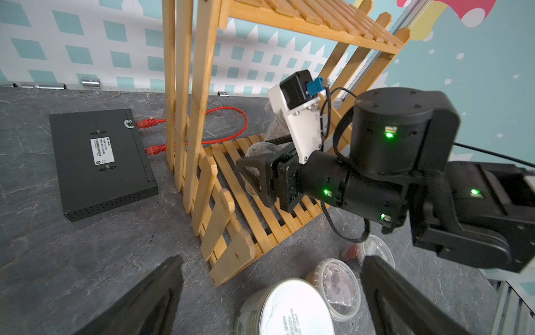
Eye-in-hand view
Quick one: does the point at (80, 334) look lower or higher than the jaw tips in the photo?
lower

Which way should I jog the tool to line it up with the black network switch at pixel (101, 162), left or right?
left

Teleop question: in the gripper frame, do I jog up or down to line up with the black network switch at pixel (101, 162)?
down

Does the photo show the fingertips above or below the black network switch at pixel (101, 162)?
below

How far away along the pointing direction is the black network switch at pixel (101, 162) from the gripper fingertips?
about 0.173 m

